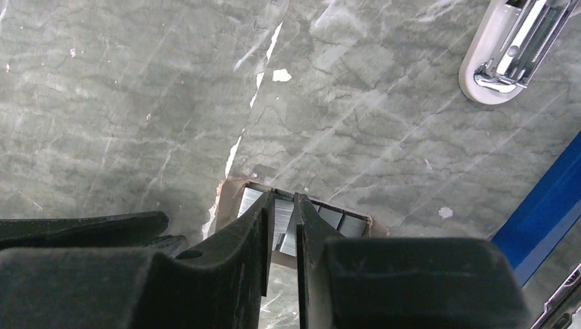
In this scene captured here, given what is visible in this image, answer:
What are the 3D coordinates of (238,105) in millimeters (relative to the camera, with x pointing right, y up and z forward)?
(-29, 29, 150)

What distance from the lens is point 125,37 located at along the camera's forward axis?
14.3cm

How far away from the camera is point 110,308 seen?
3.0 centimetres

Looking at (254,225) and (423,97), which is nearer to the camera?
(254,225)

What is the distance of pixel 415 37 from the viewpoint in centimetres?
13.3

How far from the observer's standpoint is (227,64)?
144mm

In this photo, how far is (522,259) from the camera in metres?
0.152

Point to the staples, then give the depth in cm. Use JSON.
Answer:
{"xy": [346, 223], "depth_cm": 16.0}

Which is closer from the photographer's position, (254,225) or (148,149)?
(254,225)

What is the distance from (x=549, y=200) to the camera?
14.4 centimetres

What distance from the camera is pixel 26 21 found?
14.5 cm

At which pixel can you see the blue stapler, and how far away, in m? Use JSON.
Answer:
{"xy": [545, 202], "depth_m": 0.144}

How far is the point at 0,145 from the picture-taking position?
16.8 centimetres

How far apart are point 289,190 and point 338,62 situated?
70 millimetres

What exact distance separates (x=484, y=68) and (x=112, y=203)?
205 millimetres

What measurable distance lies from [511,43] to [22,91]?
236mm

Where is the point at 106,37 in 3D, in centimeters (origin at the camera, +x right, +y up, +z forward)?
(-9.3, 6.2, 14.4)

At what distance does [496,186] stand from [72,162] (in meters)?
0.232
